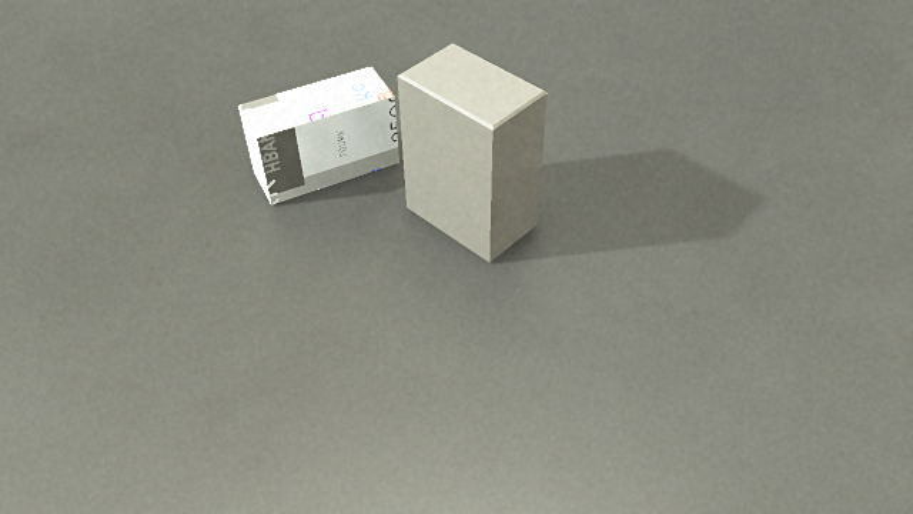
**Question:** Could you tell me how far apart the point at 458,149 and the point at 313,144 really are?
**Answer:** About 2.4 inches

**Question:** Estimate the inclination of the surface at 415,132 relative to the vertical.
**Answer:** About 0°

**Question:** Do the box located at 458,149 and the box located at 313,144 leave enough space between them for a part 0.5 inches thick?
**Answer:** Yes

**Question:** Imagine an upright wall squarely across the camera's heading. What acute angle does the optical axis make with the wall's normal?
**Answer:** About 46°

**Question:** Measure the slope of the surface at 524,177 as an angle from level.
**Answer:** About 90°

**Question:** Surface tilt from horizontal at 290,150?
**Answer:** About 90°

